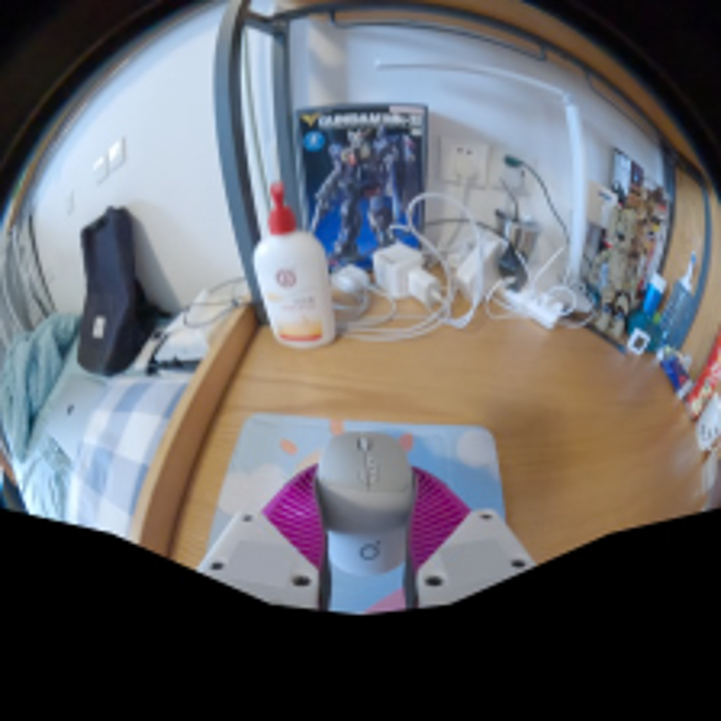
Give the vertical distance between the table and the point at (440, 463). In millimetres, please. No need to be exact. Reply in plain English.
Its height is 0 millimetres.
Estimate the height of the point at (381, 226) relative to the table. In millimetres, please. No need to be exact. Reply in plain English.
It's 95 millimetres up.
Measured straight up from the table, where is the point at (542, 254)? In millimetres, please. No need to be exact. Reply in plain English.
It's 50 millimetres up.
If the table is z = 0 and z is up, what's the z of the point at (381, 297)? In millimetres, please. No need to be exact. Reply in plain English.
Its height is 0 millimetres.
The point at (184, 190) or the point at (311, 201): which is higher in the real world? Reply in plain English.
It's the point at (184, 190).
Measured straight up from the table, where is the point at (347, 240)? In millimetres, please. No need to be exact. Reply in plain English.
Its height is 70 millimetres.
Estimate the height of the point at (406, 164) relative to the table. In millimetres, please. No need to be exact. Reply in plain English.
Its height is 199 millimetres.
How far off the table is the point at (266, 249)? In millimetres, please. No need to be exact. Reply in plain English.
It's 141 millimetres up.
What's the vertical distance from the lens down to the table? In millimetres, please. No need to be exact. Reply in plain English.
The camera is at 245 millimetres.
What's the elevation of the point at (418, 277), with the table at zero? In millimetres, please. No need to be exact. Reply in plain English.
It's 45 millimetres up.
